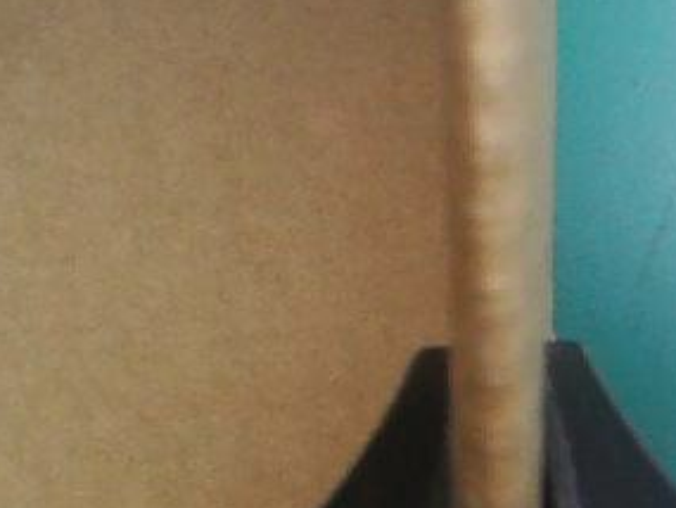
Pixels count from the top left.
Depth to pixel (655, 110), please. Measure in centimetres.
Somewhere near 33.6 cm.

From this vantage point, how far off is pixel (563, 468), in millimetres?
It's 93 mm away.

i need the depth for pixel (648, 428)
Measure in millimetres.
Roughly 316 mm from the viewpoint.

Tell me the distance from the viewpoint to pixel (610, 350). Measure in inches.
Estimated at 12.8 in.

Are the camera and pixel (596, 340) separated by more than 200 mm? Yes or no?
yes

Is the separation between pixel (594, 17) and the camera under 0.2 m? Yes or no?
no

